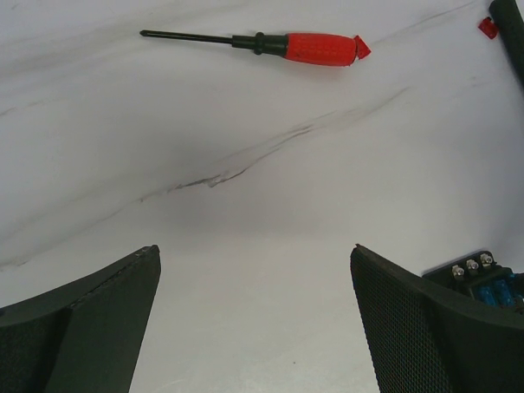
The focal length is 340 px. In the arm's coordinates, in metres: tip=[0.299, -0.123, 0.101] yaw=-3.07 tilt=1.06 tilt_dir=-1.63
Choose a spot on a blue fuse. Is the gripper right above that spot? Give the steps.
Blue fuse: at (501, 290)
Where the gripper would land: (215, 256)
Error right in the image ≈ 0.213 m
Error up in the image ≈ -0.025 m
Image right, in the arm's axes = (cos(yaw), sin(yaw)) = (cos(-3.07), sin(-3.07)) = (-0.997, -0.072)
Image up, in the arm's axes = (-sin(yaw), cos(yaw)) = (0.072, -0.997)
Move = error right × image right + error up × image up = 0.213 × (-0.997, -0.072) + (-0.025) × (0.072, -0.997) = (-0.214, 0.010) m
Goal = tip + move = (0.299, -0.123) + (-0.214, 0.010) = (0.085, -0.113) m
Length of the move = √((-0.214)² + 0.010²) = 0.214 m
Lined up (within 0.02 m)? 0.214 ≥ 0.02, so no
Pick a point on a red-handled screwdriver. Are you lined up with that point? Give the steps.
Red-handled screwdriver: at (309, 48)
Where the gripper would land: (215, 256)
Error right in the image ≈ 0.066 m
Error up in the image ≈ 0.158 m
Image right, in the arm's axes = (cos(yaw), sin(yaw)) = (cos(-3.07), sin(-3.07)) = (-0.997, -0.072)
Image up, in the arm's axes = (-sin(yaw), cos(yaw)) = (0.072, -0.997)
Move = error right × image right + error up × image up = 0.066 × (-0.997, -0.072) + 0.158 × (0.072, -0.997) = (-0.054, -0.162) m
Goal = tip + move = (0.299, -0.123) + (-0.054, -0.162) = (0.245, -0.285) m
Length of the move = √((-0.054)² + (-0.162)²) = 0.171 m
Lined up (within 0.02 m)? 0.171 ≥ 0.02, so no
